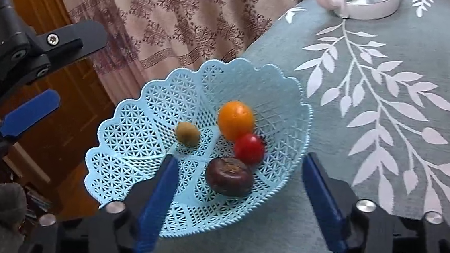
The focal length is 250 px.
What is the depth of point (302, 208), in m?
0.182
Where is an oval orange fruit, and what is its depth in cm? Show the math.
Position in the image: (234, 116)
Edges: (219, 128), (251, 110)
Span in the image = √((251 - 219)² + (128 - 110)²) = 37 px
True span ≈ 3.7 cm
Depth = focal length × true span / span in the image = 250 × 3.7 / 37 = 25.0 cm
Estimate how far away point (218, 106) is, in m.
0.297
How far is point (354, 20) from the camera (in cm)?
39.8
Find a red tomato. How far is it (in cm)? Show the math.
Position in the image: (250, 145)
Edges: (235, 141), (263, 155)
Span in the image = √((263 - 235)² + (155 - 141)²) = 31 px
True span ≈ 2.9 cm
Depth = focal length × true span / span in the image = 250 × 2.9 / 31 = 23.4 cm
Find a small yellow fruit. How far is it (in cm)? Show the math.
Position in the image: (187, 134)
Edges: (175, 130), (199, 138)
Span in the image = √((199 - 175)² + (138 - 130)²) = 25 px
True span ≈ 2.8 cm
Depth = focal length × true span / span in the image = 250 × 2.8 / 25 = 28.0 cm
